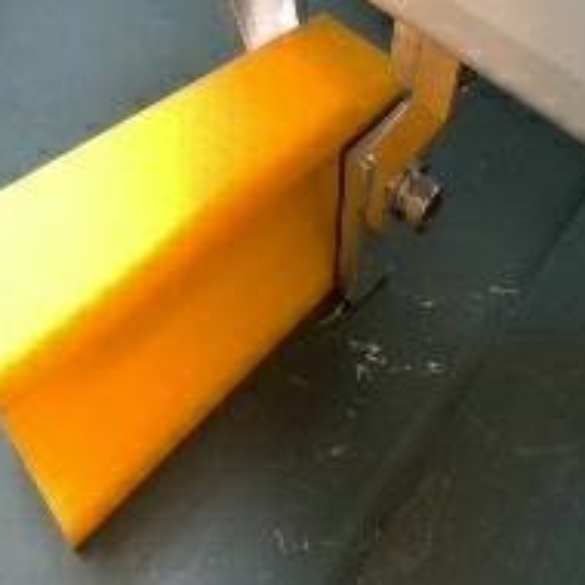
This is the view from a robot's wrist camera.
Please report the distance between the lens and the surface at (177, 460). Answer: roughly 11.2 centimeters
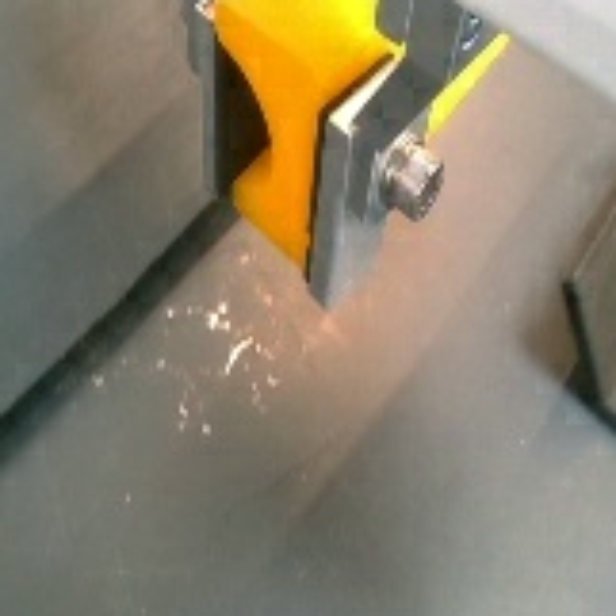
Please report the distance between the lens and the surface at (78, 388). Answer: roughly 20.9 centimeters
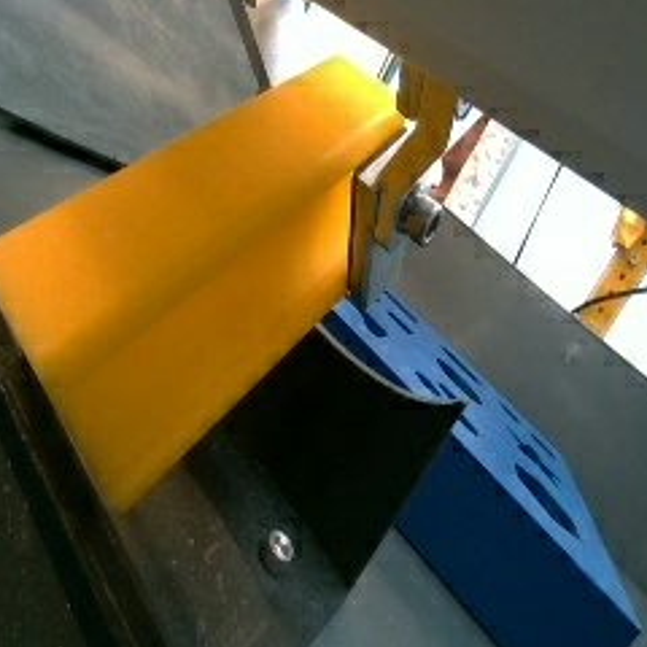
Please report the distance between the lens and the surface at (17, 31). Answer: roughly 26.4 centimeters
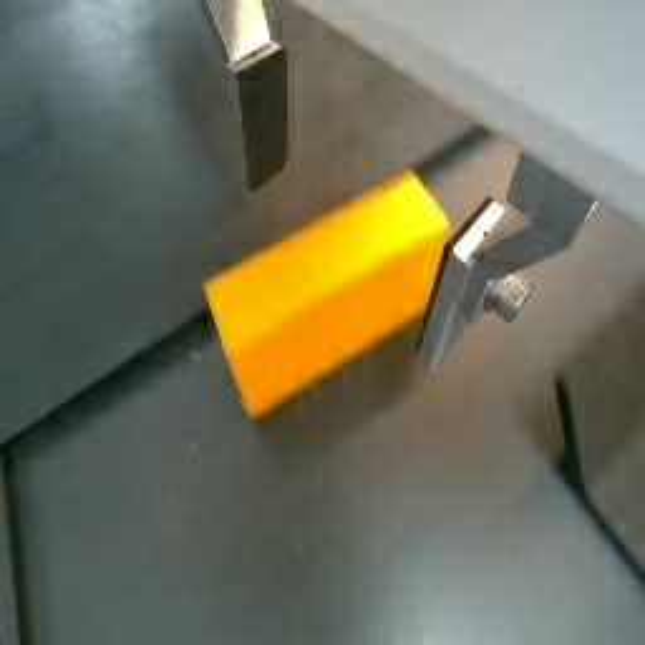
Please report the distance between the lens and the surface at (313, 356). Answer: roughly 17.5 centimeters
